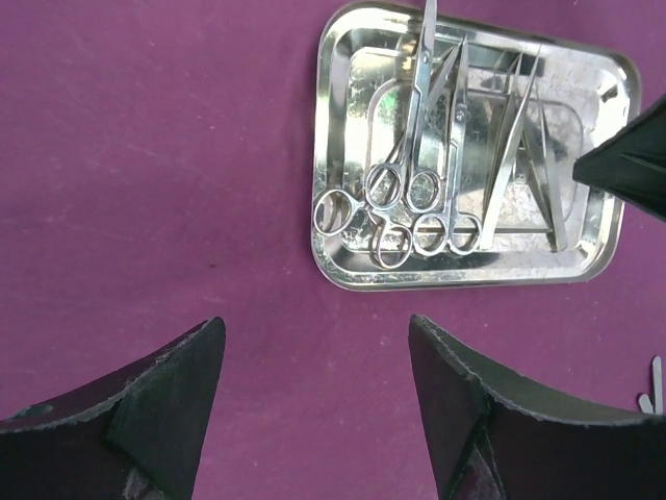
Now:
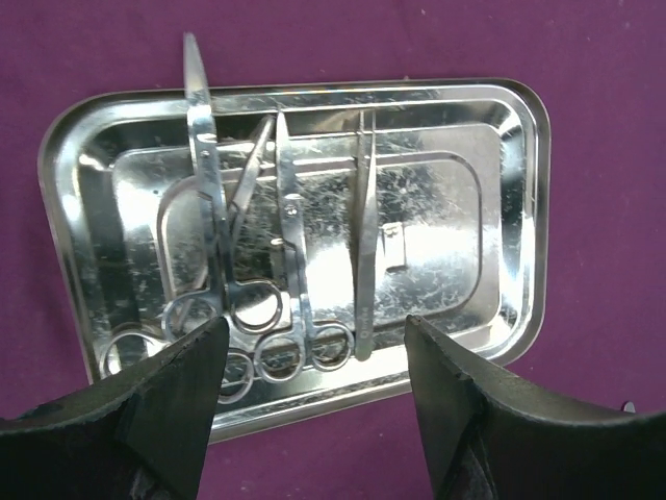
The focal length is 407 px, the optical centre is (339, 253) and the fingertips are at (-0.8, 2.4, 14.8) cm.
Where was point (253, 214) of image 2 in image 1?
[435, 116]
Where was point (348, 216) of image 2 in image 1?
[494, 133]
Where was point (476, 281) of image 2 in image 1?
[569, 211]
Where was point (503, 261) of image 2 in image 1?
[589, 200]
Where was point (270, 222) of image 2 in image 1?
[444, 125]
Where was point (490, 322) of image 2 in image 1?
[575, 247]
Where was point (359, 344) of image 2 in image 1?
[483, 239]
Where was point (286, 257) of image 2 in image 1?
[450, 155]
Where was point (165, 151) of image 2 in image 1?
[389, 54]
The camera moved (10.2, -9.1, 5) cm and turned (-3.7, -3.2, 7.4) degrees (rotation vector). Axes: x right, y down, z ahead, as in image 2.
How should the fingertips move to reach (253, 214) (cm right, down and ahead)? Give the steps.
Match in image 1: (435, 116)
Lens distortion: small
Corrected for the turn = (435, 116) rotated by (3.7, 3.2, -7.4) degrees = (441, 71)
Parallax in x = 441 − 253 = 188 px
Pixels from centre = 441 − 339 = 102 px
Depth = (focal length × move right − pixels from centre × move ahead) / parallax = (407 × 10.2 − 102 × 5) / 188 = (4151.4 − 510) / 188 = 3641.4 / 188 = 19.4 cm
Right of the camera = (x − centre x) × depth / focal length = (253 − 339) × 19.4 / 407 = -4.1 cm
Down from the camera = (y − centre y) × depth / focal length = (214 − 253) × 19.4 / 407 = -1.9 cm
From the fingertips = (right, down, depth) − fingertips = (-4.1, -1.9, 19.4) − (-0.8, 2.4, 14.8) = (-3.3, -4.3, 4.6) cm
If I closed now, would that point be between the fingertips? no
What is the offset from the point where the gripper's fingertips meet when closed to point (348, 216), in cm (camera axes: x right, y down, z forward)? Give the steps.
Match in image 1: (494, 133)
Lens distortion: small
Corrected for the turn = (494, 133) rotated by (3.7, 3.2, -7.4) degrees = (505, 79)
Parallax in x = 505 − 348 = 157 px
Pixels from centre = 505 − 339 = 166 px
Depth = (focal length × move right − pixels from centre × move ahead) / parallax = (407 × 10.2 − 166 × 5) / 157 = (4151.4 − 830) / 157 = 3321.4 / 157 = 21.2 cm
Right of the camera = (x − centre x) × depth / focal length = (348 − 339) × 21.2 / 407 = 0.5 cm
Down from the camera = (y − centre y) × depth / focal length = (216 − 253) × 21.2 / 407 = -1.9 cm
From the fingertips = (right, down, depth) − fingertips = (0.5, -1.9, 21.2) − (-0.8, 2.4, 14.8) = (1.3, -4.3, 6.4) cm
If I closed now, would that point be between the fingertips? no
